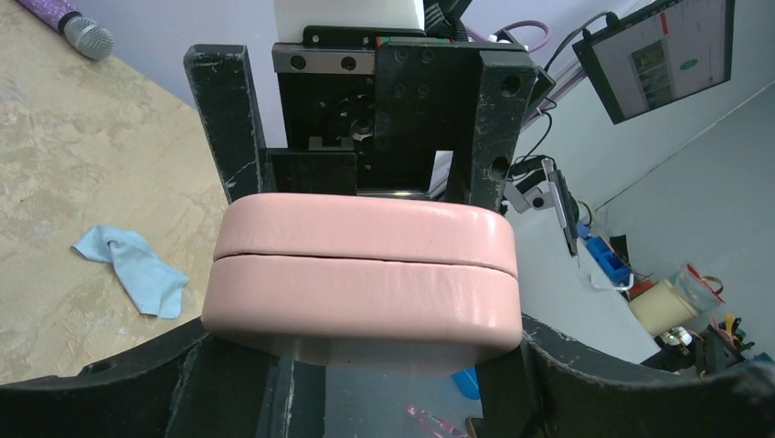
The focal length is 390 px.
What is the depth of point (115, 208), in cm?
44.9
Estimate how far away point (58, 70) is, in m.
0.520
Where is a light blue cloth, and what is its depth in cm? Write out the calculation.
Pixel: (152, 280)
Opposite edges: (93, 227), (180, 311)
Apparent size = √((180 - 93)² + (311 - 227)²) = 121 px
True size ≈ 12.5 cm
Depth = focal length × true size / apparent size = 390 × 12.5 / 121 = 40.3 cm
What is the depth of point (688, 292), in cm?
212.7
